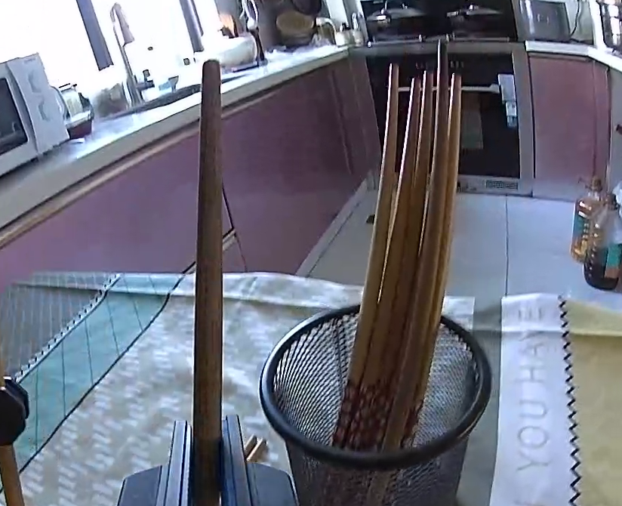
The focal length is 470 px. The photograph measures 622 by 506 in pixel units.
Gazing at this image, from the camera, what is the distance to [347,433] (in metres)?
0.19

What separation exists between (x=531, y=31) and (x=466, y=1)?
0.40 meters

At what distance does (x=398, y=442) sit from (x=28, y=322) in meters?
0.42

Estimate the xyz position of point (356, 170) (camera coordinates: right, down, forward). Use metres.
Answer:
(0.251, -0.437, 2.434)

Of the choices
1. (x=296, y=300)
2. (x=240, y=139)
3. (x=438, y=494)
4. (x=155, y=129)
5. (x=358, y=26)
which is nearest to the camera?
(x=438, y=494)

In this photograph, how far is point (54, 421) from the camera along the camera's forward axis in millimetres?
288

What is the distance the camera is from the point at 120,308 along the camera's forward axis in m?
0.42

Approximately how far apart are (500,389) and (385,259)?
0.14 m

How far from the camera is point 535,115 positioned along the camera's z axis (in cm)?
203.2

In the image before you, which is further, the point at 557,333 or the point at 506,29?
the point at 506,29

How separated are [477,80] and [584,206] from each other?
83.7 centimetres

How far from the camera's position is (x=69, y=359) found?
354 millimetres

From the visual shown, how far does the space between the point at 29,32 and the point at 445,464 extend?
176.5cm

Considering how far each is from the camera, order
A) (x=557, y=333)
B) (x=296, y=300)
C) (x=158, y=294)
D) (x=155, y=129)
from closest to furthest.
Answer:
(x=557, y=333), (x=296, y=300), (x=158, y=294), (x=155, y=129)

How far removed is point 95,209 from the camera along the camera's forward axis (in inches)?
32.36

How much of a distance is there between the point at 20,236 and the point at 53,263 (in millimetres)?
90

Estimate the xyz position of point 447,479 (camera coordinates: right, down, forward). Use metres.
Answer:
(0.056, 0.083, 0.157)

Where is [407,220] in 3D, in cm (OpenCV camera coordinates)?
(4.1, -1.4, 19.2)

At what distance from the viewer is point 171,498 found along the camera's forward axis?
7.7 cm

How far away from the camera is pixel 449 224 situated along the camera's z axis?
0.618 feet

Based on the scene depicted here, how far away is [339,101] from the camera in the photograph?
7.235ft

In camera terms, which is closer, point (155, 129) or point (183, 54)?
point (155, 129)

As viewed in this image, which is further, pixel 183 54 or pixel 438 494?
pixel 183 54
